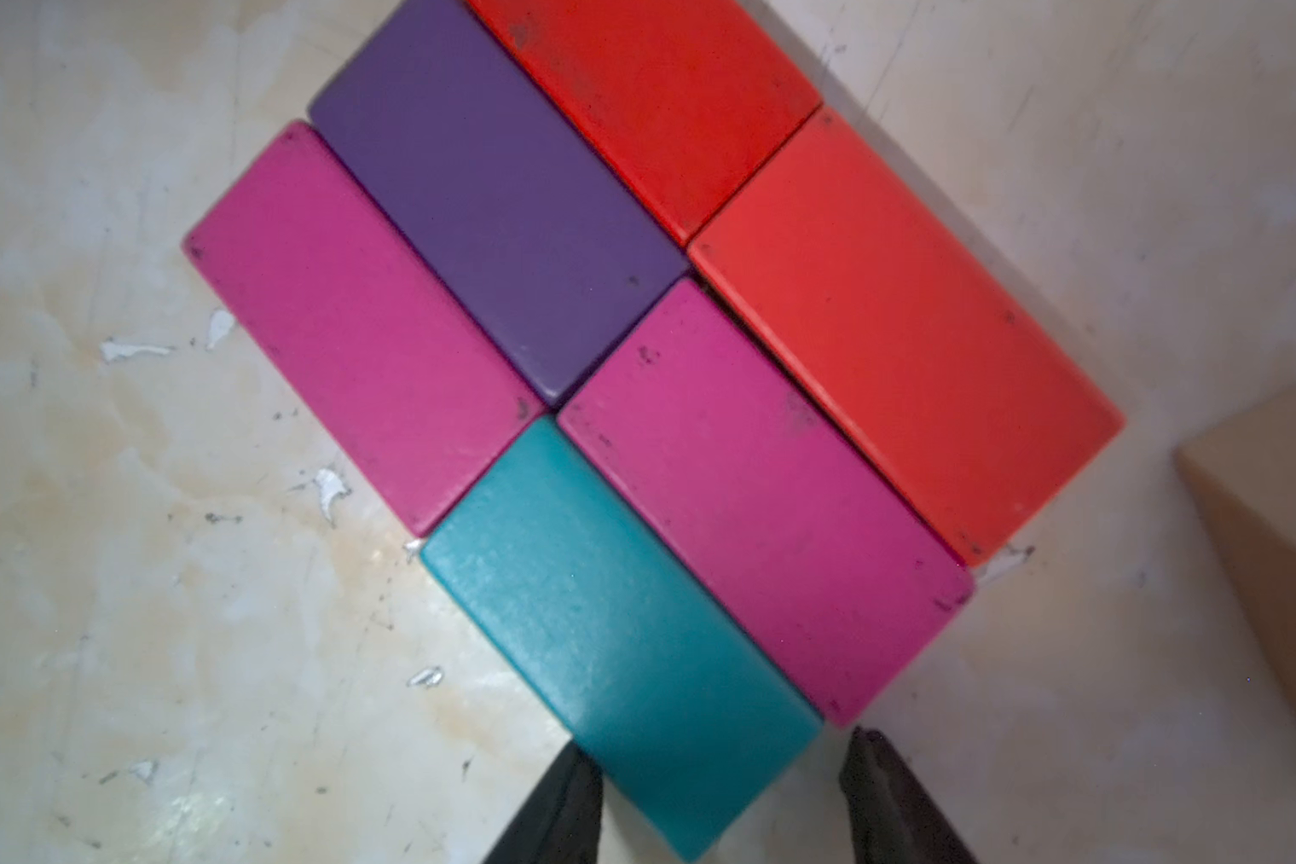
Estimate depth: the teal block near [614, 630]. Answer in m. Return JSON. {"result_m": 0.086}
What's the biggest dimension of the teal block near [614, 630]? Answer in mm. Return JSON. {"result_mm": 60}
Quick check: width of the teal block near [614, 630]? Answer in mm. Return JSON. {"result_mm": 29}
